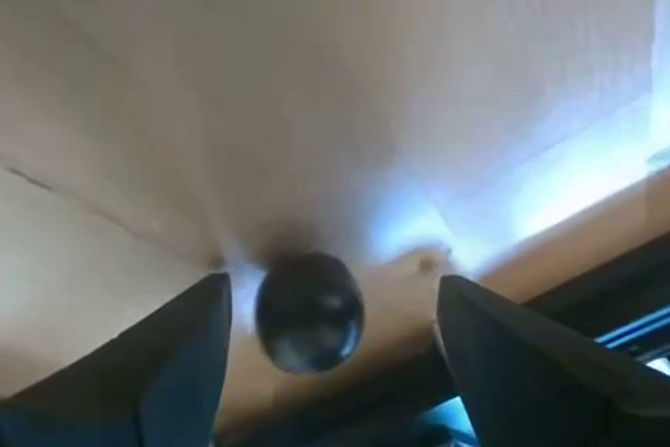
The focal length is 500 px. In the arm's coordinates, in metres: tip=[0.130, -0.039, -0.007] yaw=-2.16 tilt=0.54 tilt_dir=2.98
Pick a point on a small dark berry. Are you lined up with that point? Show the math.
Small dark berry: at (309, 314)
Going straight down, the gripper lands at: (344, 305)
Offset right in the picture ≈ -0.009 m
Offset up in the picture ≈ 0.011 m
Picture right, in the arm's axes = (cos(yaw), sin(yaw)) = (cos(-2.16), sin(-2.16)) = (-0.556, -0.831)
Picture up, in the arm's axes = (-sin(yaw), cos(yaw)) = (0.831, -0.556)
Move = offset right × picture right + offset up × picture up = -0.009 × (-0.556, -0.831) + 0.011 × (0.831, -0.556) = (0.014, 0.001) m
Goal = tip + move = (0.130, -0.039) + (0.014, 0.001) = (0.144, -0.038) m
Length of the move = √(0.014² + 0.001²) = 0.014 m
Lined up (within 0.02 m)? 0.014 < 0.02, so yes
